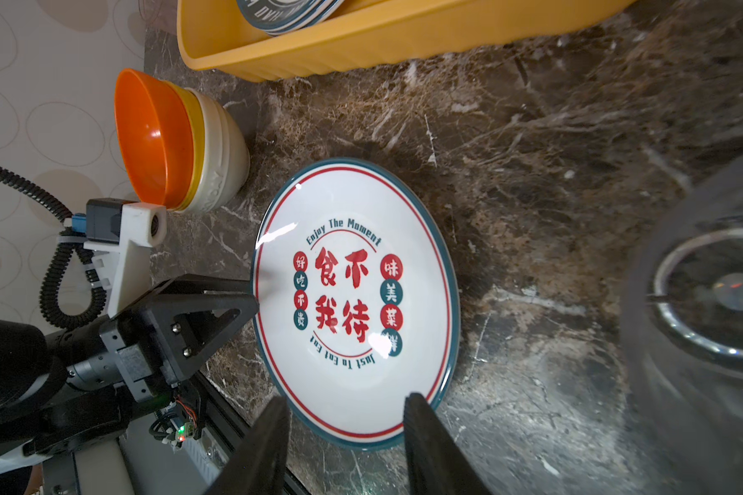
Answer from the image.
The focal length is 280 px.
- Would a gripper entering from the left border of the photo reach the orange bowl near 156,180 sooner than one entering from the right border?
A: yes
B: no
- A: yes
- For the slowest grab of the orange bowl near 156,180, should the gripper parked at the right or left edge of the picture be used?
A: right
B: left
- A: right
